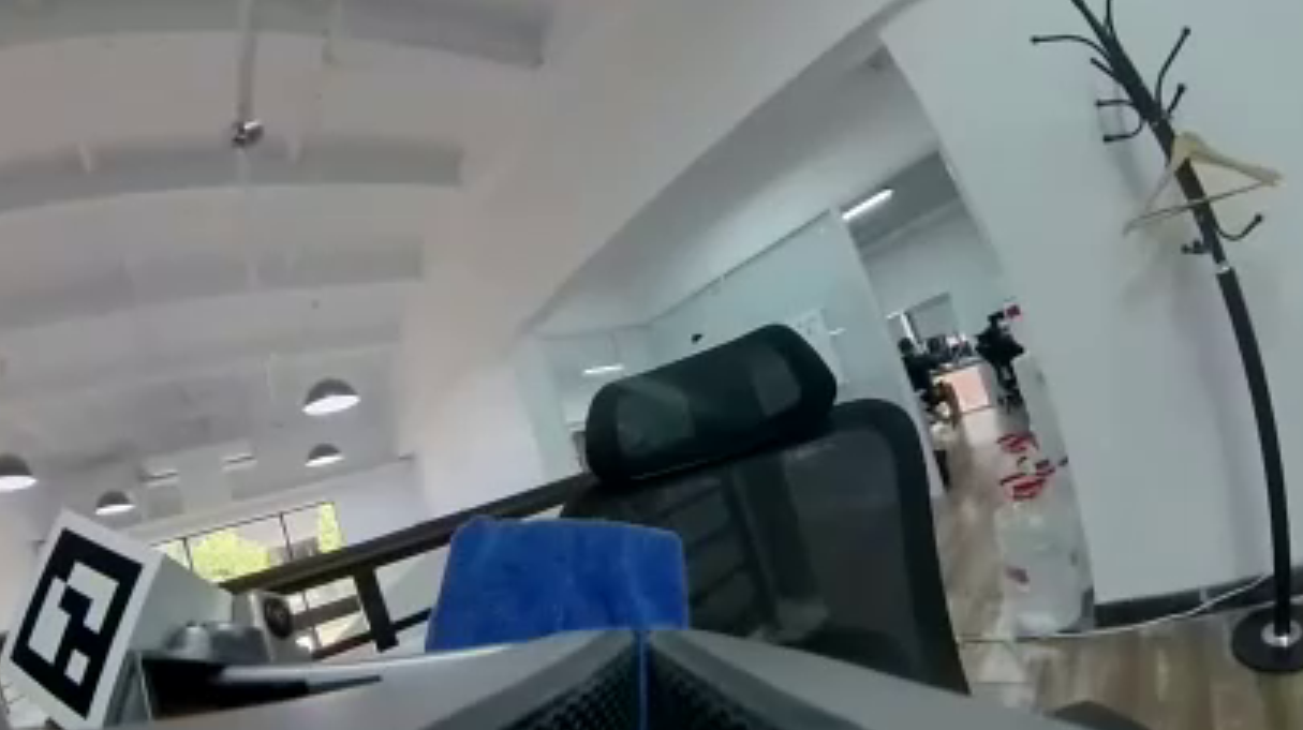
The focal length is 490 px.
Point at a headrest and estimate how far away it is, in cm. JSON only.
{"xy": [764, 390], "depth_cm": 67.1}
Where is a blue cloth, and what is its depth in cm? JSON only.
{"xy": [542, 580], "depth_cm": 16.4}
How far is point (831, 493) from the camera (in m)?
0.630
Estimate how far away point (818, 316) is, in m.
3.789
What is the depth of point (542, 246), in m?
3.056
